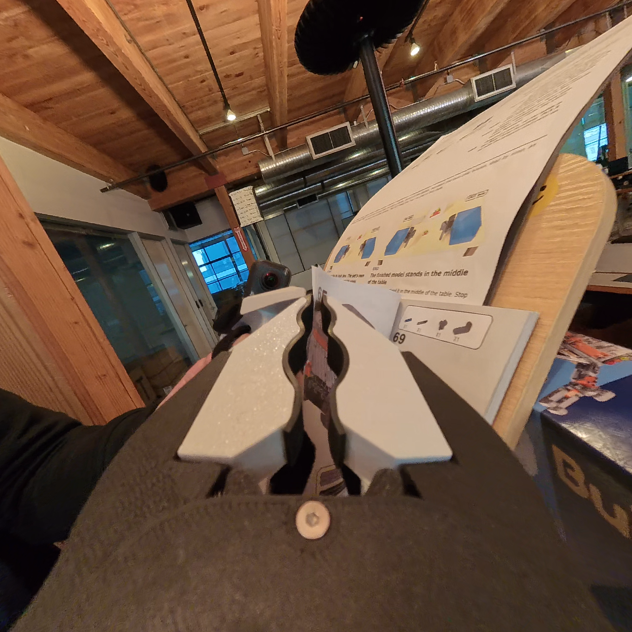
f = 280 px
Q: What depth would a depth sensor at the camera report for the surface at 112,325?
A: 3.20 metres
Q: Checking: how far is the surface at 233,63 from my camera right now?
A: 3.18 metres
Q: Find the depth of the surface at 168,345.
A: 4.20 metres
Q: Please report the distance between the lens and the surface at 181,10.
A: 2.41 metres
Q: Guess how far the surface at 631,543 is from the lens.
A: 0.09 metres
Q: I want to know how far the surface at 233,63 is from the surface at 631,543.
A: 4.28 metres
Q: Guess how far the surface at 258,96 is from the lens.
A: 3.91 metres
